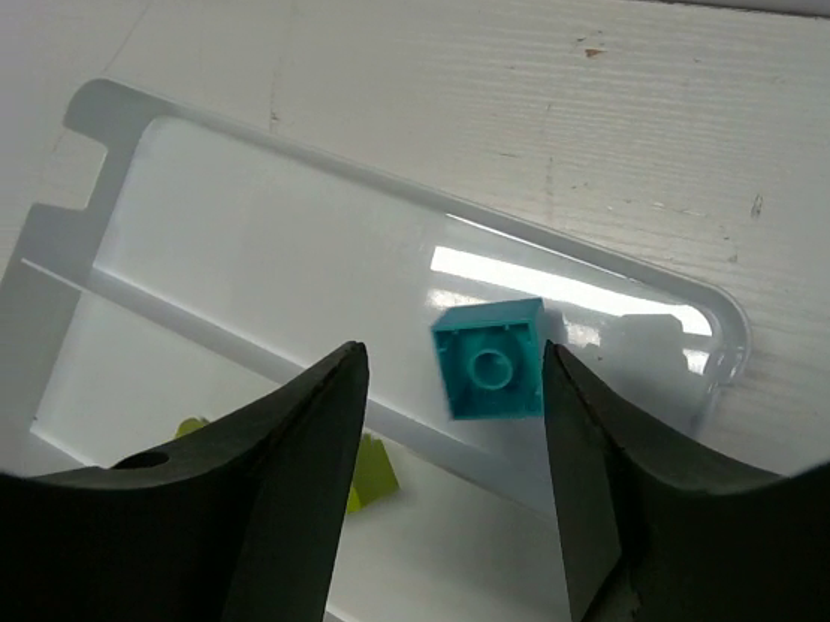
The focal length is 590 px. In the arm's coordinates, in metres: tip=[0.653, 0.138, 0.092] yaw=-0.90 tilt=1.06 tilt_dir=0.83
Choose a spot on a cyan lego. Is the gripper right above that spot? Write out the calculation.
Cyan lego: pixel (489, 344)
Spot straight below the gripper: (486, 362)
Gap right in the image ≈ 0.001 m
Gap up in the image ≈ 0.006 m
Image right, in the arm's axes = (cos(yaw), sin(yaw)) = (cos(-0.90), sin(-0.90)) = (0.622, -0.783)
Image up, in the arm's axes = (-sin(yaw), cos(yaw)) = (0.783, 0.622)
Move = gap right * image right + gap up * image up = 0.001 * (0.622, -0.783) + 0.006 * (0.783, 0.622) = (0.005, 0.003) m
Goal = tip + move = (0.653, 0.138) + (0.005, 0.003) = (0.658, 0.141) m
Length of the move = sqrt(0.005^2 + 0.003^2) = 0.006 m
Lined up (within 0.02 m)? 0.006 < 0.02, so yes
